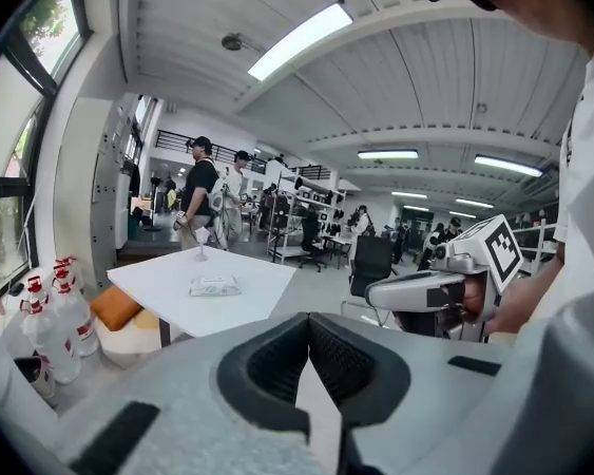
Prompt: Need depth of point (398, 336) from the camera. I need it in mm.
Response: Somewhere near 61 mm.

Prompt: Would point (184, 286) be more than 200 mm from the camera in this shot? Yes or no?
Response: yes

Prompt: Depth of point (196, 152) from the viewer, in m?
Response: Depth: 1.486 m.

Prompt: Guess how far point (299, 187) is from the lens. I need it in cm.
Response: Its depth is about 326.6 cm.

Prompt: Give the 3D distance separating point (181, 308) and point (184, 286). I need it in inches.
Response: My estimate is 5.9 in.

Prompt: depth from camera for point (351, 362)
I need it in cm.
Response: Close to 6.2 cm.

